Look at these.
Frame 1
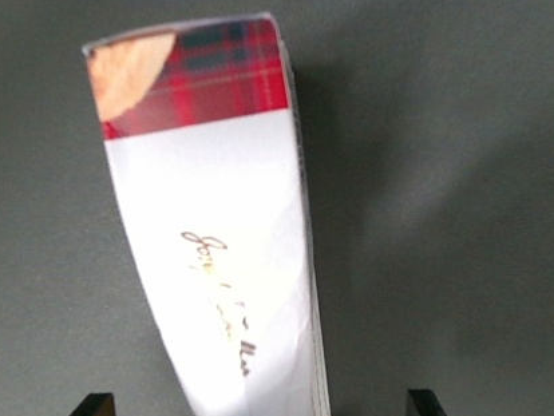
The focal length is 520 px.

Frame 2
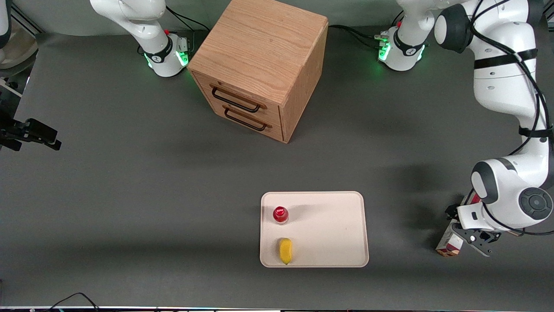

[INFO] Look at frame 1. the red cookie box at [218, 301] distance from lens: 98 millimetres
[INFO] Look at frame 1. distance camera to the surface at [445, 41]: 170 millimetres
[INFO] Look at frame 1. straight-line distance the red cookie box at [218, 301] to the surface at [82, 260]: 115 millimetres
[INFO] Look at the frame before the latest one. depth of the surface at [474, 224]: 176 millimetres
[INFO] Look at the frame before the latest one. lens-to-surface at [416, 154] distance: 176 millimetres
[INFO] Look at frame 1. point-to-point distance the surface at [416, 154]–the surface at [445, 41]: 38 millimetres
